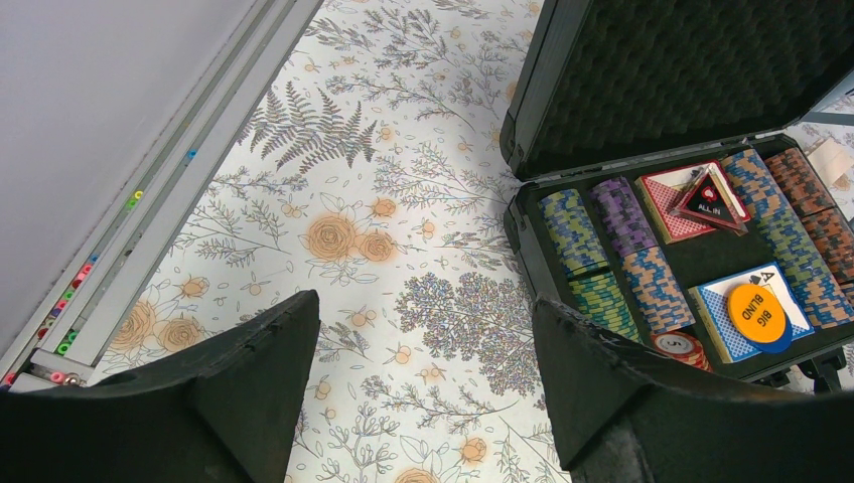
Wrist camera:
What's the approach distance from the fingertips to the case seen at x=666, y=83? 9.8 inches along the approach axis.
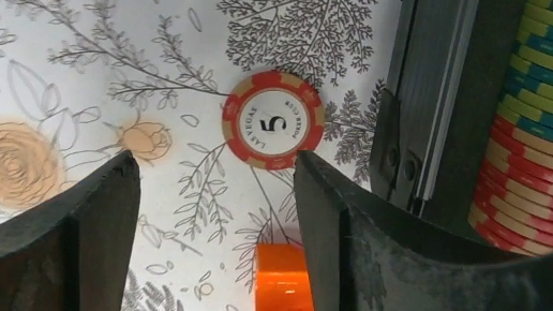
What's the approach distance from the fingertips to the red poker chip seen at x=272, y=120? 1.1 inches along the approach axis.
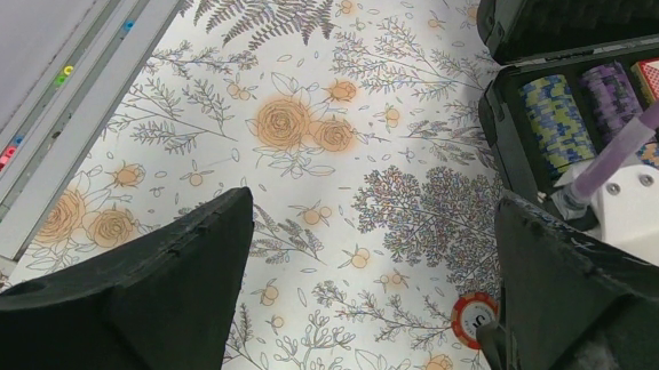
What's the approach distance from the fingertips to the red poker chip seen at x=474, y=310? 2.1 inches along the approach axis.
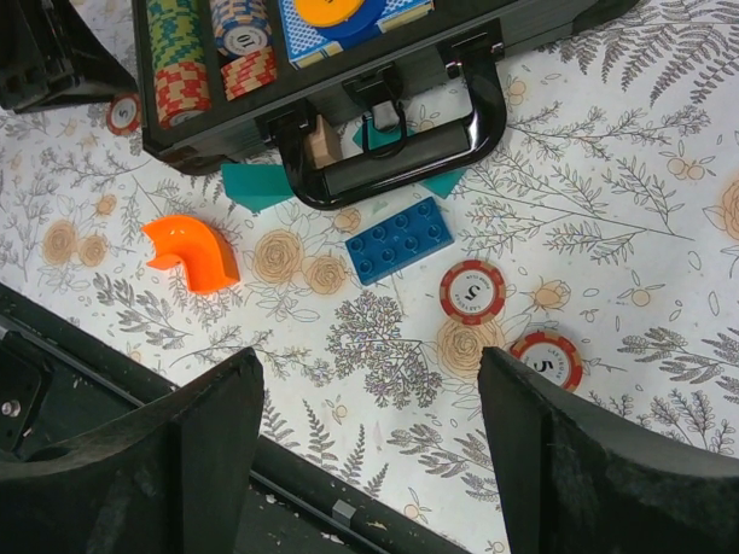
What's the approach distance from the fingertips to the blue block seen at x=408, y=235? 6.1 inches along the approach axis.
